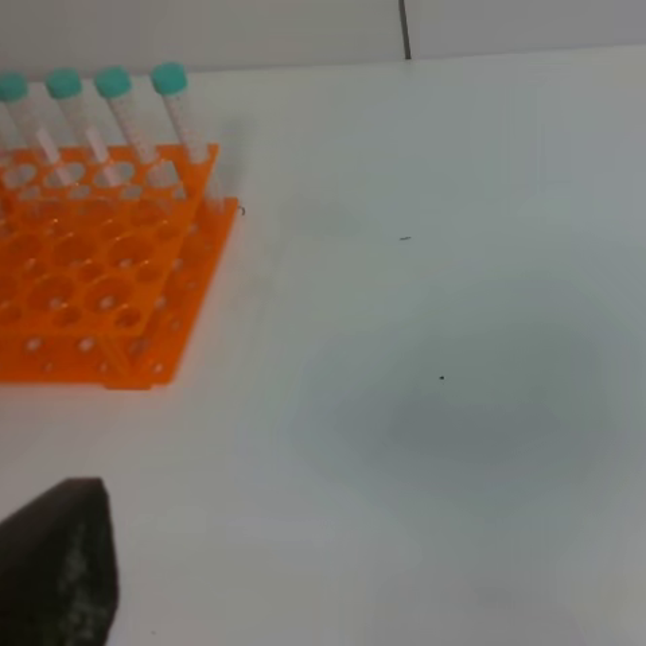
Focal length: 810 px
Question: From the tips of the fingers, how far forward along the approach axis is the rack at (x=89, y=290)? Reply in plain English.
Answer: In the pointing direction, the distance still to close between the jaws and the rack at (x=89, y=290) is 13.5 in.

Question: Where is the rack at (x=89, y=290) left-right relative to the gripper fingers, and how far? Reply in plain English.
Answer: I need to move sideways to line up with the rack at (x=89, y=290), and the move is 7.0 in to the left.

